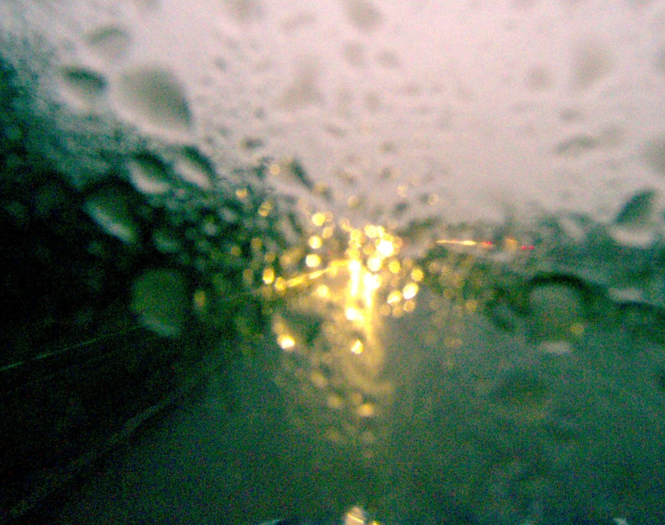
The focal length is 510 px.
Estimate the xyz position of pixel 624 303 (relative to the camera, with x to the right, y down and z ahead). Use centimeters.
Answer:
(752, 106, 1264)

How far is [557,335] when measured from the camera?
35.1ft

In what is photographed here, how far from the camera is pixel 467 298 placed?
20.0 m

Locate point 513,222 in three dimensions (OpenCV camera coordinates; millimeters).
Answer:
(27230, -6034, 74888)

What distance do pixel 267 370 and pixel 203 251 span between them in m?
21.9

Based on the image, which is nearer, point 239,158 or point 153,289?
point 153,289

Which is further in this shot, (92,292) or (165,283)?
(165,283)

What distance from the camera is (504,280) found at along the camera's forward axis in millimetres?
27406

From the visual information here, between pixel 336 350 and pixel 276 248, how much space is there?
197 ft

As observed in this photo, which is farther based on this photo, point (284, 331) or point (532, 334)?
point (284, 331)

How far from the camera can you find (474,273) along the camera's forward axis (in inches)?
1458

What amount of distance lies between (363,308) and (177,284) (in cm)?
2290

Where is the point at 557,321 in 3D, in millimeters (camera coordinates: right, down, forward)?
(5824, 1527, 12796)

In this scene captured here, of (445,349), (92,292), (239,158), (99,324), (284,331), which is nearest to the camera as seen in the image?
(445,349)

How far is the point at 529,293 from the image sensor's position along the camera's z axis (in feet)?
67.6

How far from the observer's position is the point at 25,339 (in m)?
11.4

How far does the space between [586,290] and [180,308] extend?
13913mm

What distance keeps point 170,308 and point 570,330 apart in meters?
13.2

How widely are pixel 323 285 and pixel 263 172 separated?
1382 inches

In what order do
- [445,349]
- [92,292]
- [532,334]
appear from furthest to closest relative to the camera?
[92,292], [532,334], [445,349]

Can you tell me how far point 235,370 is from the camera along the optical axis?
7.98m

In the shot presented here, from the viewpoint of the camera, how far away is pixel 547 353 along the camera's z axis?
31.4 ft

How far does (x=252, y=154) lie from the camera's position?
196 ft
